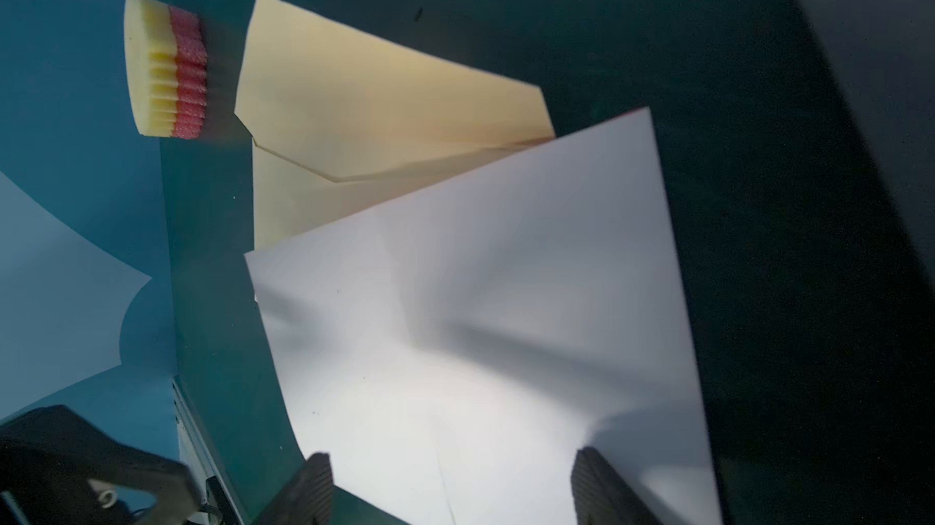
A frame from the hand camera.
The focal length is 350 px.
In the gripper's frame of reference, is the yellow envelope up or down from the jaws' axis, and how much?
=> It's 3.1in up.
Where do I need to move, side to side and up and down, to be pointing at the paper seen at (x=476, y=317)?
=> 0.4in right and 1.0in up in the gripper's own frame.
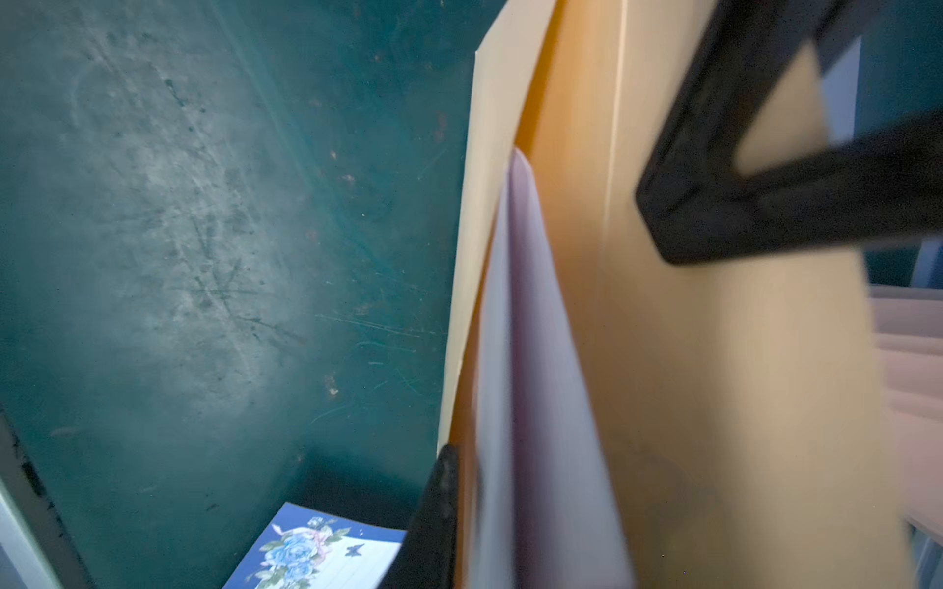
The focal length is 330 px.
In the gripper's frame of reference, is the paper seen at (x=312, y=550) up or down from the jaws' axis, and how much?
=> It's 4.7in down.
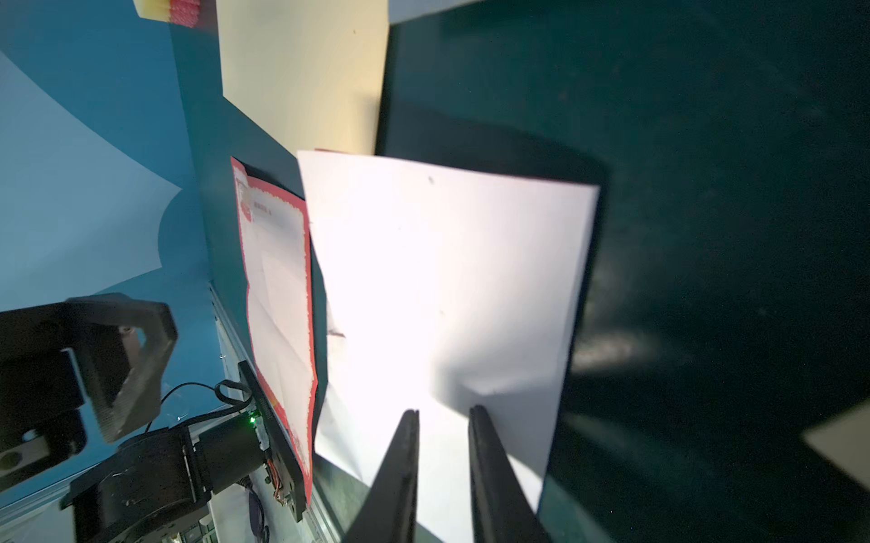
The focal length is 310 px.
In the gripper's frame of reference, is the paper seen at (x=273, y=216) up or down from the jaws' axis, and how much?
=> It's 0.6in up.
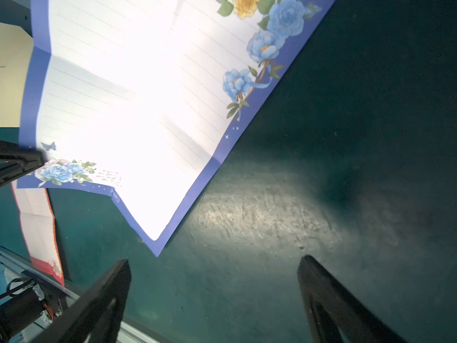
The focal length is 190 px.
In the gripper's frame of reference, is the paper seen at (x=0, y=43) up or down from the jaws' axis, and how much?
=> It's 4.2in up.
